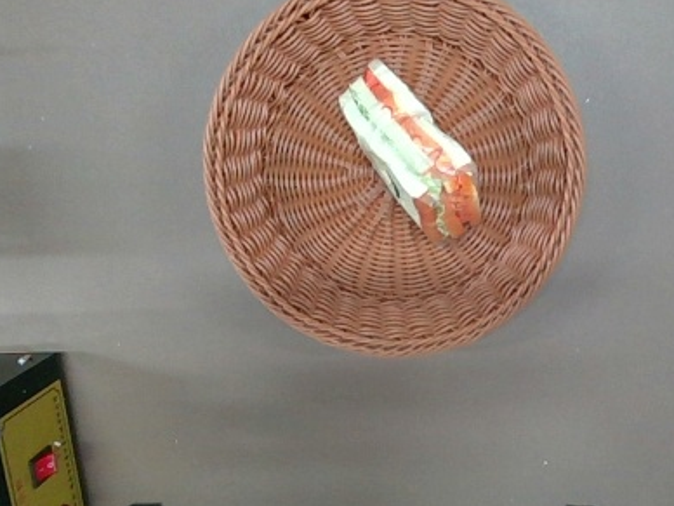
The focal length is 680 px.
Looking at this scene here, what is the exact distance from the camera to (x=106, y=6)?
0.587 meters

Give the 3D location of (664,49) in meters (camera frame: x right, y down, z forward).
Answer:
(0.265, -0.165, 0.528)

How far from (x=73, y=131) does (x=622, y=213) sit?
0.472m

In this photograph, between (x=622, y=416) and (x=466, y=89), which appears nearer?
(x=466, y=89)

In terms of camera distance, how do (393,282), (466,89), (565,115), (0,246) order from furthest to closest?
1. (0,246)
2. (393,282)
3. (466,89)
4. (565,115)

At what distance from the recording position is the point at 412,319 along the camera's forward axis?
0.563 meters

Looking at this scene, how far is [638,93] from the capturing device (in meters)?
0.536

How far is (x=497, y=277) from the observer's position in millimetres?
549

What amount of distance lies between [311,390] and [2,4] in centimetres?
41.0

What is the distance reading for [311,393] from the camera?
2.037ft

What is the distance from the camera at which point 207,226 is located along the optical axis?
1.990ft

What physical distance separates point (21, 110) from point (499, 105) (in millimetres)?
401

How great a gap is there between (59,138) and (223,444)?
30.6 cm

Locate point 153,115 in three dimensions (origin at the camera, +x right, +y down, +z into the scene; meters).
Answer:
(-0.151, -0.114, 0.597)

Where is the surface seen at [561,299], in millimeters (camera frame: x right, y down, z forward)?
(198, 41, 574)

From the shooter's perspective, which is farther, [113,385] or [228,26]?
[113,385]

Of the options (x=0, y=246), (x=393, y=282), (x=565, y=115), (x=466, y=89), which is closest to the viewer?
(x=565, y=115)

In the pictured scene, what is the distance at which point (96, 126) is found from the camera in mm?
605

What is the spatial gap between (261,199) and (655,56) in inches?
13.54

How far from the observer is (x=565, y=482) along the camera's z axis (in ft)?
1.976

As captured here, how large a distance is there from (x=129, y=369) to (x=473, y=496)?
34.2cm

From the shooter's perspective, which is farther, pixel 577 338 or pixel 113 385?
pixel 113 385

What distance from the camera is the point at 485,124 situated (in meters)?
0.546
